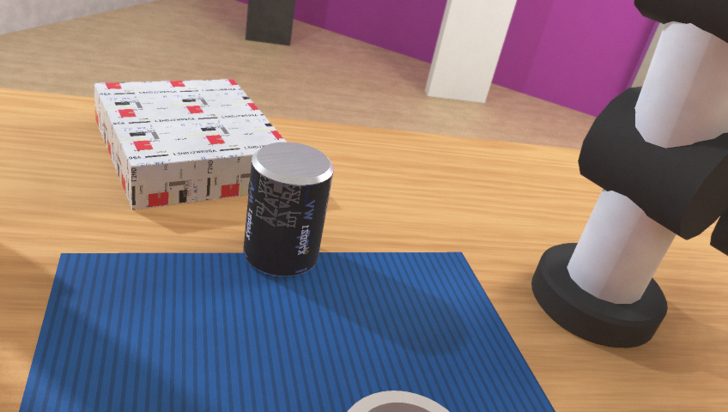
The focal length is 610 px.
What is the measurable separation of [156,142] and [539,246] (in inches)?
17.47

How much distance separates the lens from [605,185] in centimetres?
55.0

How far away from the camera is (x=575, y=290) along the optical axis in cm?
58.4

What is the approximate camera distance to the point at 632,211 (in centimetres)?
53.3

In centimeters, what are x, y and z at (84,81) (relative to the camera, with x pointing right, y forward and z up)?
(-119.3, 258.4, 53.0)

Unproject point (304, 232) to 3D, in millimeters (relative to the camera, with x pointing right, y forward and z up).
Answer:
(-54, 549, -24)

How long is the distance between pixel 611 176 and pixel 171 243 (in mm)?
414

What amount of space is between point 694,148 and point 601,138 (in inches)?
2.97

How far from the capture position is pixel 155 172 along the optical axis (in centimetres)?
61.0

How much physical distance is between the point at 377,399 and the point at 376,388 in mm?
40

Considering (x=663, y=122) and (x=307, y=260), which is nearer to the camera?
(x=663, y=122)

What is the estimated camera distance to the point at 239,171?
0.659m

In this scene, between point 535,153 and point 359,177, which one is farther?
point 535,153

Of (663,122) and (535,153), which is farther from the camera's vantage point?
(535,153)

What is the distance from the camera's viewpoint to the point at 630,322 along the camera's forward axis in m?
0.559

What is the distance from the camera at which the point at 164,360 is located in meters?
0.467

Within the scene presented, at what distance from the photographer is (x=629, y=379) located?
21.43 inches
